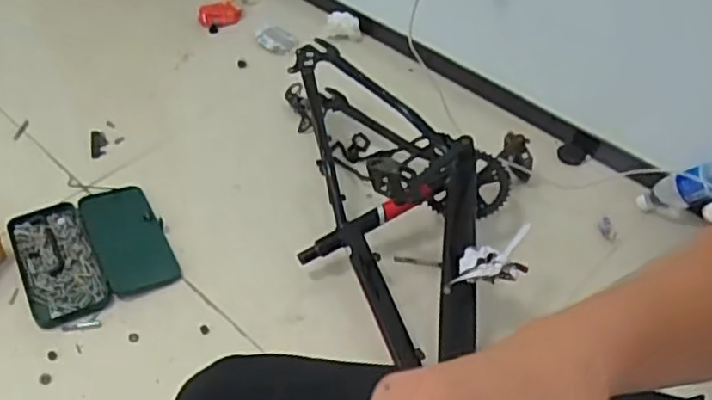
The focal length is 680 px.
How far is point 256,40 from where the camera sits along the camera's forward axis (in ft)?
5.268

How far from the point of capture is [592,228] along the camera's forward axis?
130.3 cm

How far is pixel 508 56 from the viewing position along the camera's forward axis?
1457 mm

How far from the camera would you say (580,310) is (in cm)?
31.4

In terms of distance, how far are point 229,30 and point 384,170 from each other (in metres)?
0.780

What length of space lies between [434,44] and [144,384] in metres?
0.922

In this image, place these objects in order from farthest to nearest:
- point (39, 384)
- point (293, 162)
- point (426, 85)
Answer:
point (426, 85), point (293, 162), point (39, 384)

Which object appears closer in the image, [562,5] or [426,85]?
[562,5]

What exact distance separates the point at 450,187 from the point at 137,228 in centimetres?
55.9

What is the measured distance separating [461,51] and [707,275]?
1140 millimetres

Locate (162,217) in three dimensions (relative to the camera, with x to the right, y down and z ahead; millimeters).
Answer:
(-351, 31, 1211)

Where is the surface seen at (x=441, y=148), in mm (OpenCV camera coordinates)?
(151, -91, 1210)

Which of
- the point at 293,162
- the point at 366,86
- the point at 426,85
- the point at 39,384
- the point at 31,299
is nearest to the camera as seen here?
the point at 39,384

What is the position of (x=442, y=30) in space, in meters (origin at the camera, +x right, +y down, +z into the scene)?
(0.178, -0.350, 1.418)

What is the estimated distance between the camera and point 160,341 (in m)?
1.050

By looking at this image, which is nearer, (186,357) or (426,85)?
(186,357)

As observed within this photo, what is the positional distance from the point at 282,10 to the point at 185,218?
66.2cm

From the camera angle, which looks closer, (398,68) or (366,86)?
(366,86)

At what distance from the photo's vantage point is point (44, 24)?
5.123 feet

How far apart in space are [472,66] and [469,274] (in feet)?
1.863

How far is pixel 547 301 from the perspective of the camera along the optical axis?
1255 mm

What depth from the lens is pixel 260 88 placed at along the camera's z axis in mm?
1516

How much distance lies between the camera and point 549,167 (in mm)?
1372
